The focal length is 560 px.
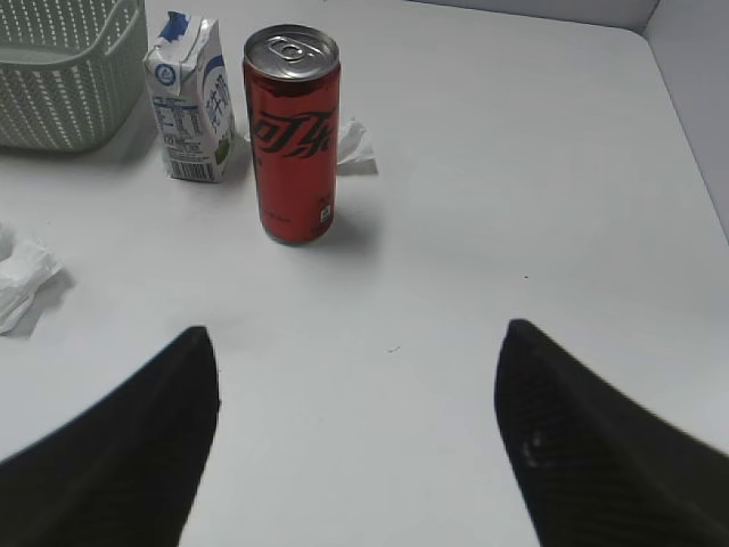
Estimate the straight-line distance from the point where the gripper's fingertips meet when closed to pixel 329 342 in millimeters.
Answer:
243

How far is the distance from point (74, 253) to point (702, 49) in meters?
0.565

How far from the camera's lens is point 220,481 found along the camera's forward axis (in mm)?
304

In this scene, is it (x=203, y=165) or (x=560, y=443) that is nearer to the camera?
(x=560, y=443)

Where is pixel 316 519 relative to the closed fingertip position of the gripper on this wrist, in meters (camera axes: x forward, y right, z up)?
(0.174, -0.026, -0.114)

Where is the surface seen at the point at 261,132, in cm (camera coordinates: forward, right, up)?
(33.2, -6.3, 7.1)

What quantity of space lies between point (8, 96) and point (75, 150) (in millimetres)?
70

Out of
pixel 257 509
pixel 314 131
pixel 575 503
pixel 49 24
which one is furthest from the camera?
pixel 49 24

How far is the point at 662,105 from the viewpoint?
554 millimetres

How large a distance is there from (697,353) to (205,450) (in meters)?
0.369

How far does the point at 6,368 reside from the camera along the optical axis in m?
0.334

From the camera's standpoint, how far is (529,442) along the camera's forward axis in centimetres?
10.5

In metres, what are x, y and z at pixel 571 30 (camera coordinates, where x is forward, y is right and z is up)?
(0.631, 0.229, 0.249)

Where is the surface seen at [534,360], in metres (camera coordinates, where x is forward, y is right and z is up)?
(0.102, 0.030, -0.020)

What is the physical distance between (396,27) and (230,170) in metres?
0.273

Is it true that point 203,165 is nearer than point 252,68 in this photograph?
No

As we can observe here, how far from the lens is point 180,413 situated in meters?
0.097

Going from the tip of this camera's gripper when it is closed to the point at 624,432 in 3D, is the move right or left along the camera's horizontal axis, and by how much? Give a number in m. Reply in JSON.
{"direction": "right", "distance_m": 0.037}

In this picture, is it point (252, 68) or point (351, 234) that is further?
point (351, 234)

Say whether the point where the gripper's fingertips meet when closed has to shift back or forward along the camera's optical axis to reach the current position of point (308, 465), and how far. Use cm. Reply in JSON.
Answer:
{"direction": "forward", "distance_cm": 19.1}

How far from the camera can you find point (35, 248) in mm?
366

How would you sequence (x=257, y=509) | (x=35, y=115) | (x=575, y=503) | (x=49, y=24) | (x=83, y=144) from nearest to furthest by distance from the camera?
(x=575, y=503) → (x=257, y=509) → (x=35, y=115) → (x=83, y=144) → (x=49, y=24)

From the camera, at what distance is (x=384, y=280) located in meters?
0.395

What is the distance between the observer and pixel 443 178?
46.5cm

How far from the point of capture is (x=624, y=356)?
0.373m

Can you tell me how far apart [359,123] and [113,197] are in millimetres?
198

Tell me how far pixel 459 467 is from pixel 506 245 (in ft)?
0.572
